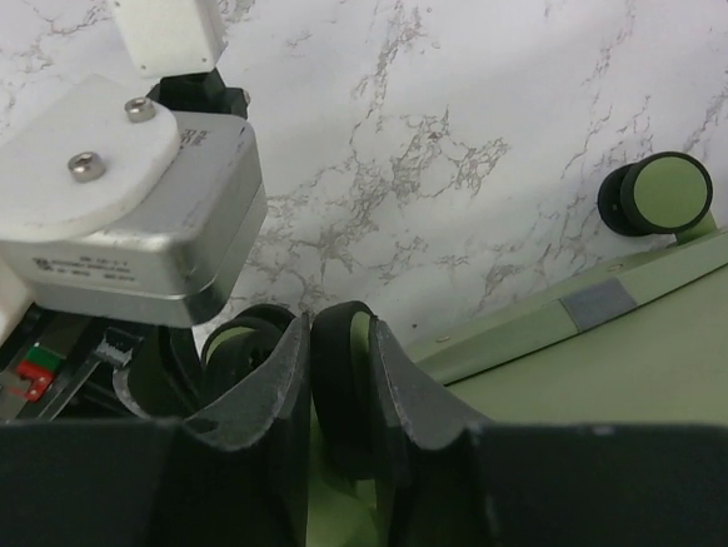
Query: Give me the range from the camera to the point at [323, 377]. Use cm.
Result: 14.0 centimeters
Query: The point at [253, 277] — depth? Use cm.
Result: 32.8 centimeters
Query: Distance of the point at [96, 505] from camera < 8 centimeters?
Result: yes
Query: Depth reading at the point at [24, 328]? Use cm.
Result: 11.3 centimeters
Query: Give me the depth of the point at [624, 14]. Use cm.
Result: 37.3 centimeters
